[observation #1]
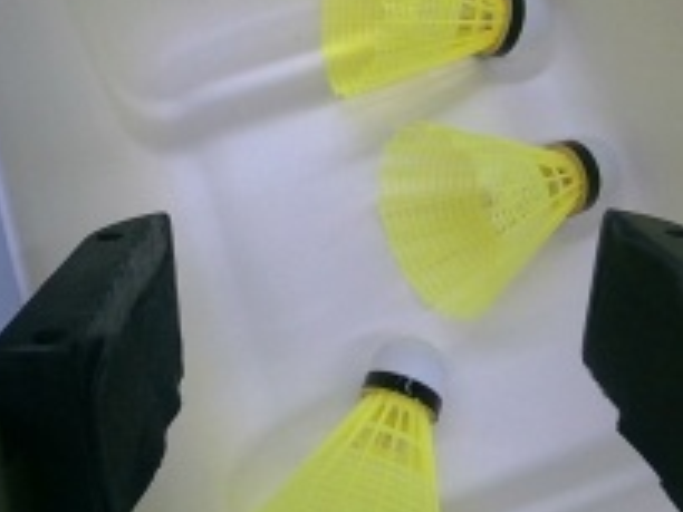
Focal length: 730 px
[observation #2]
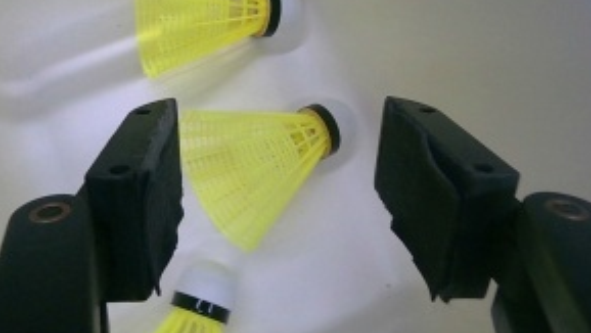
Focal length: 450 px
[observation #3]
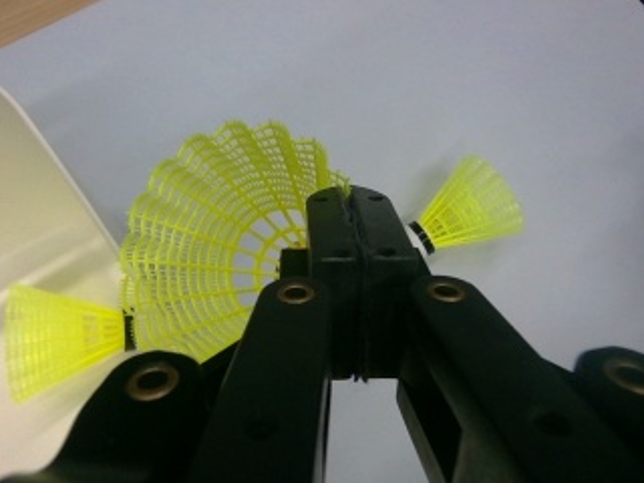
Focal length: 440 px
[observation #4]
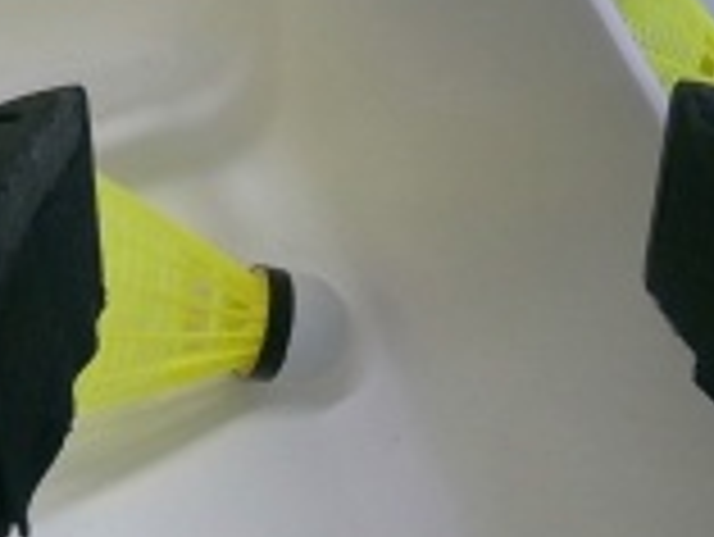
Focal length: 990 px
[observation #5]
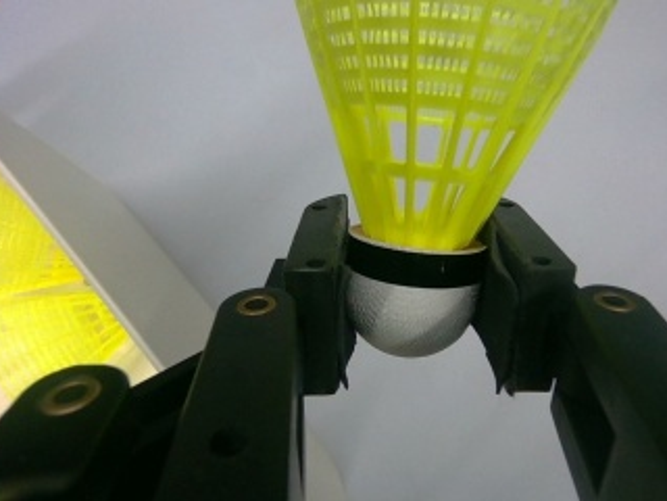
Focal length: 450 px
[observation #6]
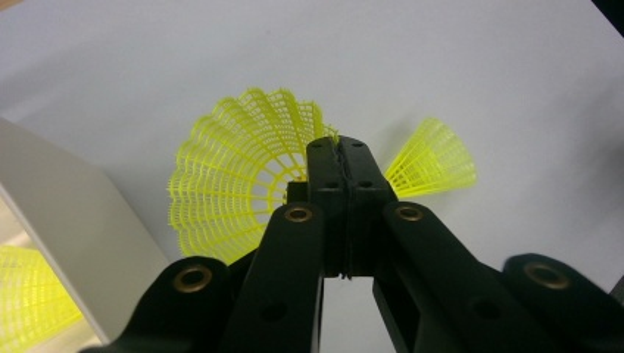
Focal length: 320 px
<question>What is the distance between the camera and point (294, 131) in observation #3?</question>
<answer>0.329 metres</answer>
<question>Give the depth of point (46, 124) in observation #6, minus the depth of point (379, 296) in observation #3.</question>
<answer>0.146 metres</answer>
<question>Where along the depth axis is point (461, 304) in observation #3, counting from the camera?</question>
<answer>0.077 metres</answer>
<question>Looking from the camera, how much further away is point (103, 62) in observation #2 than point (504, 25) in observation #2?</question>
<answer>0.093 metres</answer>
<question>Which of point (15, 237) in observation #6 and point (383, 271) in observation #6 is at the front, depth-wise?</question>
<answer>Point (383, 271) in observation #6</answer>
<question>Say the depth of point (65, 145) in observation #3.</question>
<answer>0.296 metres</answer>
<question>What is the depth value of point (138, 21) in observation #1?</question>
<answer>0.260 metres</answer>
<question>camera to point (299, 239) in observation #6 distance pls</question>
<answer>0.071 metres</answer>
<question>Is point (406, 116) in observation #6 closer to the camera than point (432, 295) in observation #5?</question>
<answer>No</answer>
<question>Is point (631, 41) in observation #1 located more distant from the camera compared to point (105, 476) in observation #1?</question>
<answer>Yes</answer>
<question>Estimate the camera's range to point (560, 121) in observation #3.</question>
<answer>0.373 metres</answer>
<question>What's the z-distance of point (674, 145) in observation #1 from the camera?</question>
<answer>0.242 metres</answer>
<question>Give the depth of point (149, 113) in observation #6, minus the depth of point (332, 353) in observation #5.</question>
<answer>0.166 metres</answer>
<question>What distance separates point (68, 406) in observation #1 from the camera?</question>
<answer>0.073 metres</answer>
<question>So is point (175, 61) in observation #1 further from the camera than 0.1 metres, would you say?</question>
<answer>Yes</answer>
